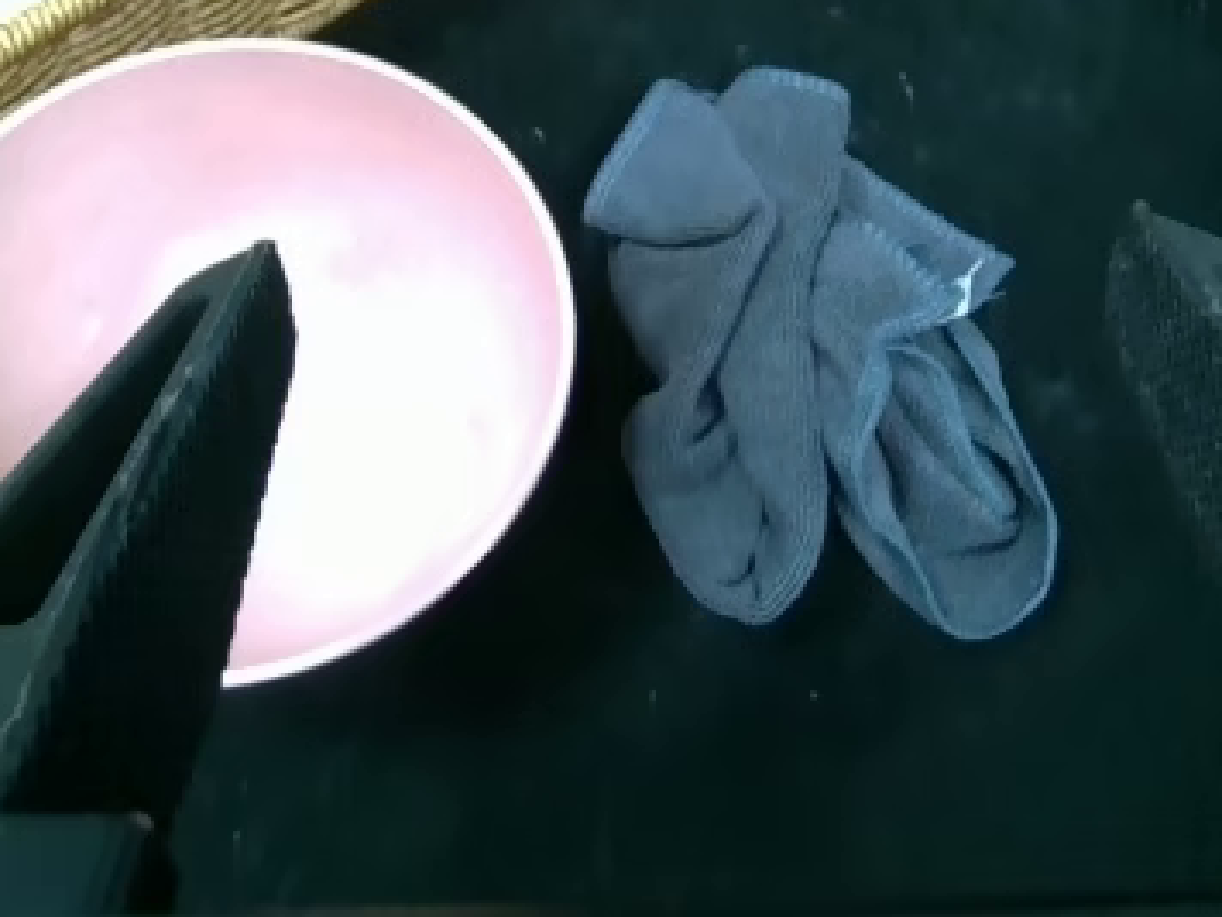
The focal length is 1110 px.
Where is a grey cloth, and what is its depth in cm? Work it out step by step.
Pixel: (822, 358)
Endpoints: (653, 390), (981, 331)
Apparent span = √((981 − 653)² + (390 − 331)²) = 333 px
Real span ≈ 8.4 cm
Depth = focal length × real span / apparent span = 1110 × 8.4 / 333 = 28.0 cm
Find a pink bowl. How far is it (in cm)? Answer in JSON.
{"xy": [393, 341], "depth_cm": 29.9}
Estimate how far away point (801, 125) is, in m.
0.308
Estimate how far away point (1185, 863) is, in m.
0.269
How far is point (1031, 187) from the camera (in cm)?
34.7
